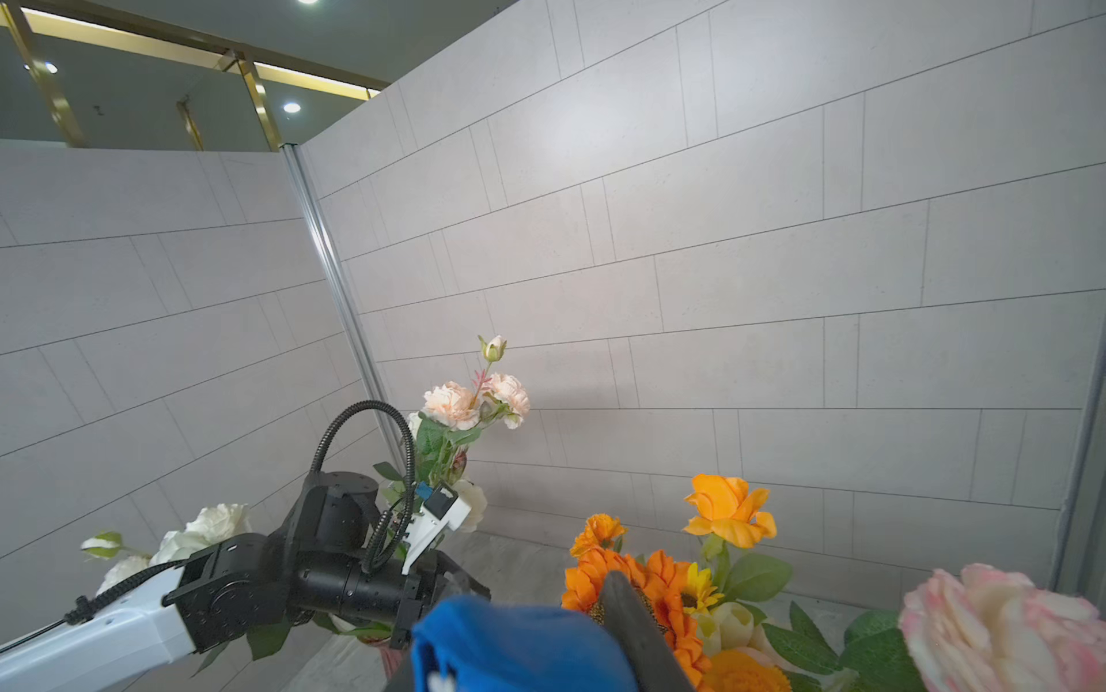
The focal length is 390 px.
Question: Figure out the length of the bloom at pixel column 451, row 407. (in centimetres)
Answer: roughly 7.2 cm

